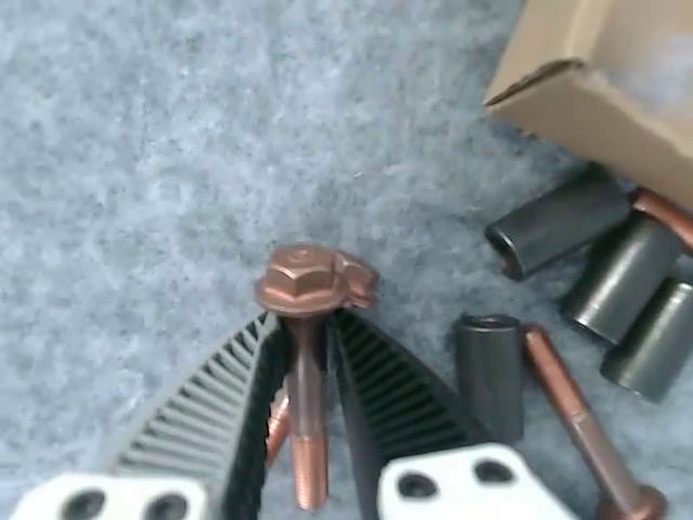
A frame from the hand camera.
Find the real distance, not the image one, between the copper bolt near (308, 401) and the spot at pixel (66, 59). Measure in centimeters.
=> 10.2
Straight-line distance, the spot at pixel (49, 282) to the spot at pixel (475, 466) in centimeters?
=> 11.4
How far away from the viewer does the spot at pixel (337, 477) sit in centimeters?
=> 14.1
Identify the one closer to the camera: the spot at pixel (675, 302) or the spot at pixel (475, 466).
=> spot at pixel (475, 466)
